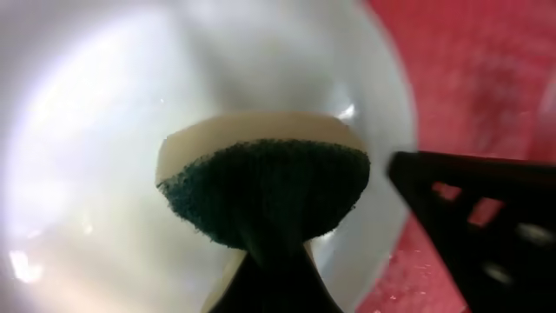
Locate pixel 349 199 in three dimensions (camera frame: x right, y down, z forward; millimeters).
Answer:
(21, 12, 82)

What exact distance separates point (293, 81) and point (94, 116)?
0.261 feet

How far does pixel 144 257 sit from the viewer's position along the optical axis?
0.119 meters

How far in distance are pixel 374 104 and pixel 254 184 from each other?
0.102 metres

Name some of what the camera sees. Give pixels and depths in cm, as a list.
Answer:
- red tray floor (486, 79): 18.9 cm
- white plate (88, 130): 9.9 cm

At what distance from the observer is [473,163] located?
4.71 inches

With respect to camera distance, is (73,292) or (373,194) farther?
(373,194)

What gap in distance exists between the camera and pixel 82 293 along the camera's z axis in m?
0.112

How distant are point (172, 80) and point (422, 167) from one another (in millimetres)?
117

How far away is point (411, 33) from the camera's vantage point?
149mm

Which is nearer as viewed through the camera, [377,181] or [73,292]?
[73,292]

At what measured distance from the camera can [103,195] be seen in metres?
0.106

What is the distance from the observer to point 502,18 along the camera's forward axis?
0.589ft

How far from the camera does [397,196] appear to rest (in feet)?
0.588

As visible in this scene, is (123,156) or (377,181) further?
(377,181)

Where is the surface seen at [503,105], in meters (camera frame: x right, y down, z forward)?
(0.165, -0.038, 0.205)

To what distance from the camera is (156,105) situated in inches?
4.16

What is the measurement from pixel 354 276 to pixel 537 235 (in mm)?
105
